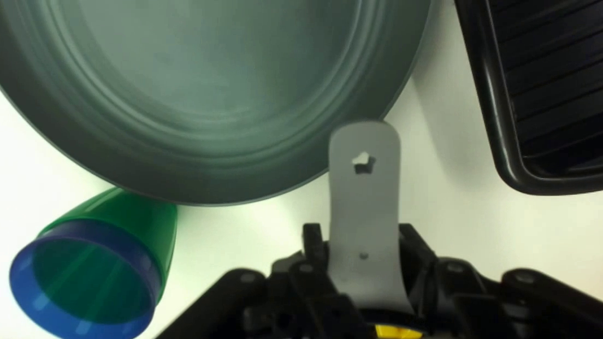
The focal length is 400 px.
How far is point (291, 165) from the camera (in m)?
0.266
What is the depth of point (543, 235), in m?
0.300
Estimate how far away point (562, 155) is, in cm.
26.0
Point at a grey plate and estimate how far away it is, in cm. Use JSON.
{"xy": [190, 94], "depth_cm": 26.4}
